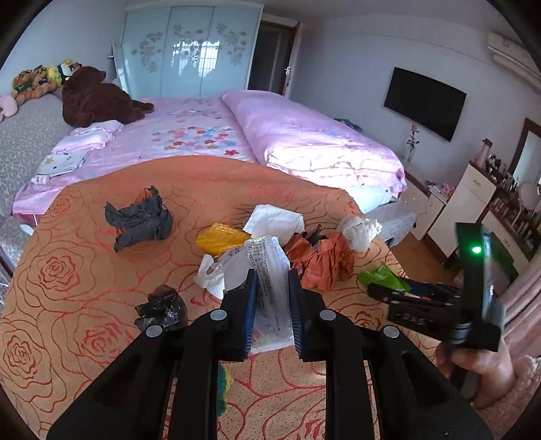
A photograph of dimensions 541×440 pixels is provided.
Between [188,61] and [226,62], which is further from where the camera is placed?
[226,62]

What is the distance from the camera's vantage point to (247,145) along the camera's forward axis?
0.87m

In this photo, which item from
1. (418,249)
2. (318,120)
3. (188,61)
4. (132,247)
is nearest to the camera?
(132,247)

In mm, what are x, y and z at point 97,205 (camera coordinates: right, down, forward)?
(-276, -32, 247)

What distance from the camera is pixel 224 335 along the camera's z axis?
6.7 centimetres

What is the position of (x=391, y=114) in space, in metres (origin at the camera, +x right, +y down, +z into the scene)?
(1.343, -1.234, 1.793)

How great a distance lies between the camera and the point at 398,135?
1790 mm

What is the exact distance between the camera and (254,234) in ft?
0.80

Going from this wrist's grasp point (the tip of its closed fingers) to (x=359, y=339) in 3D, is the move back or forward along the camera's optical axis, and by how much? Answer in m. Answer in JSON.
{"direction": "back", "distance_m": 0.072}

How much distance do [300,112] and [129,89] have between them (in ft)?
10.14

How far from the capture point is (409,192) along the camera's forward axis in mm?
1436

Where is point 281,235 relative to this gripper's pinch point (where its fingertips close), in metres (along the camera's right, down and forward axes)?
(0.013, -0.023, 0.112)

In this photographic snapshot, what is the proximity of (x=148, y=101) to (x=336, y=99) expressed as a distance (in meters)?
2.50

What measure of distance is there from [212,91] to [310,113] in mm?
2492

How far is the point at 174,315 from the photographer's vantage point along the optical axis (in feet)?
0.42

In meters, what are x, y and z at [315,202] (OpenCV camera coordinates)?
(0.082, -0.041, 0.371)

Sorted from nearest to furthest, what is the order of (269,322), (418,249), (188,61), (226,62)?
(269,322)
(418,249)
(188,61)
(226,62)

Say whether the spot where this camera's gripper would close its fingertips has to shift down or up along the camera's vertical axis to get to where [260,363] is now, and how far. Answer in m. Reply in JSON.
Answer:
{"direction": "down", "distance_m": 0.087}

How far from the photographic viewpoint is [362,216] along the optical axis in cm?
37.4

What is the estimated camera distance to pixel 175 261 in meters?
0.22

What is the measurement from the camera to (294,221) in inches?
10.04

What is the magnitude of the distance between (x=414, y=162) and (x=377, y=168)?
1279 millimetres

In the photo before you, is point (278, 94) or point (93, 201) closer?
point (93, 201)

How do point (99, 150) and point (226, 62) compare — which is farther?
point (226, 62)

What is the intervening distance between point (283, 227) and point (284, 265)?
0.13 m

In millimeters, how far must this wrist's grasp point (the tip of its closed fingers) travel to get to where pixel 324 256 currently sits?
99

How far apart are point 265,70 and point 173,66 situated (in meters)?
1.63
